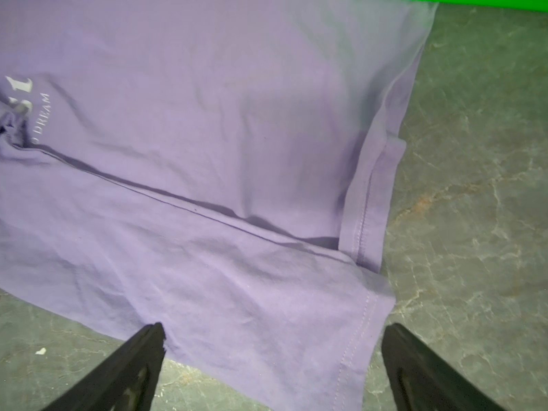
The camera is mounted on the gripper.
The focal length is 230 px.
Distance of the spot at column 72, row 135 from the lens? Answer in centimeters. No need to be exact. Approximately 25 centimeters
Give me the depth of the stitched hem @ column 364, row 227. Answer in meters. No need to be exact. Approximately 0.21 meters
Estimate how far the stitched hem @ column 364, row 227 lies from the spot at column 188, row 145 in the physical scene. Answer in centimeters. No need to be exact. Approximately 19 centimeters
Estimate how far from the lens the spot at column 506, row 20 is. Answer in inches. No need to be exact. Approximately 8 inches
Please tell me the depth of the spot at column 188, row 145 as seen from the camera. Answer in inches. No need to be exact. Approximately 9 inches
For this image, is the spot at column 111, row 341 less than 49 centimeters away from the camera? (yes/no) Yes
